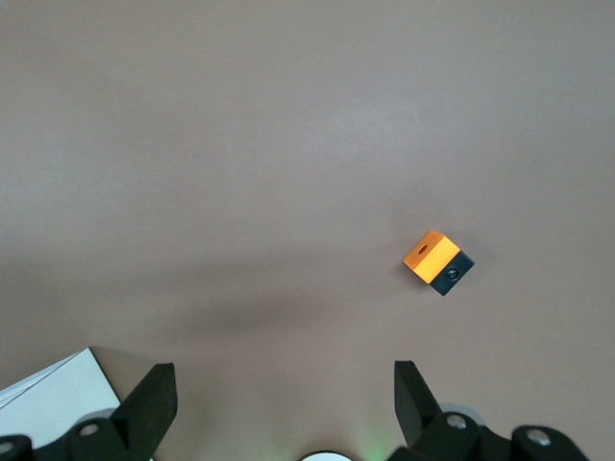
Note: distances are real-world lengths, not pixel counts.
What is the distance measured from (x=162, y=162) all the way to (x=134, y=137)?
0.063 m

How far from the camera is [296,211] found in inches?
24.88

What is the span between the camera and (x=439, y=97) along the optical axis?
0.600 metres

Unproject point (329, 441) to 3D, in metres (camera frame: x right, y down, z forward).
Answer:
(0.036, 0.392, 0.691)

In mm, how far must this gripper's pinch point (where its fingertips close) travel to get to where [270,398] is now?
576

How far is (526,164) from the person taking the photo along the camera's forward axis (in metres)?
0.611

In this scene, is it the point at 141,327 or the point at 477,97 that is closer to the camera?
the point at 477,97

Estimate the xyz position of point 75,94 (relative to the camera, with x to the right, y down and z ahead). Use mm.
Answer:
(-391, -230, 615)

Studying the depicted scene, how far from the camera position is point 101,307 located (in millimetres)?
665

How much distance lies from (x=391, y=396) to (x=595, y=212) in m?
0.472

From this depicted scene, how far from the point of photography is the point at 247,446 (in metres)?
0.697

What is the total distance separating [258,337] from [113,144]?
0.415 meters

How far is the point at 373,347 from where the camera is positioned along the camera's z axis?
2.173 feet

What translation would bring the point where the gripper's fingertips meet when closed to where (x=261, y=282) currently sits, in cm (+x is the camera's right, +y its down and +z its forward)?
(-7.3, 2.9, 48.7)

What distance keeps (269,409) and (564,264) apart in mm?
582

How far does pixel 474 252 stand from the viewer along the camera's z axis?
2.079 ft

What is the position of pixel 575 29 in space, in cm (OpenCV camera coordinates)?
(41.7, -31.9, 58.0)

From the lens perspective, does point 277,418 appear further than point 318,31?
Yes

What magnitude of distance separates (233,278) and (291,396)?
0.244m

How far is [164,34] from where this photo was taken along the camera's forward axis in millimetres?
597

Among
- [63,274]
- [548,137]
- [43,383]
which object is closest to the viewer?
[43,383]

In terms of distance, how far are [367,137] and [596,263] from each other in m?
0.447

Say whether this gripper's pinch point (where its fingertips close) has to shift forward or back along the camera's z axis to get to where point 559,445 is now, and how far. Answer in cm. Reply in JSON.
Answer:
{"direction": "back", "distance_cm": 7.2}

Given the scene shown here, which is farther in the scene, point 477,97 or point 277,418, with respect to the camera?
point 277,418

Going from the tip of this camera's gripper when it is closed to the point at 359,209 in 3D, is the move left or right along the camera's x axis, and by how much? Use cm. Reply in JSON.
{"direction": "right", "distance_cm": 9.5}

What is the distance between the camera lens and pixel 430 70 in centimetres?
59.4

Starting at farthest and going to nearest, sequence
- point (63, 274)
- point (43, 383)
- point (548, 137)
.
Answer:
point (63, 274) → point (548, 137) → point (43, 383)
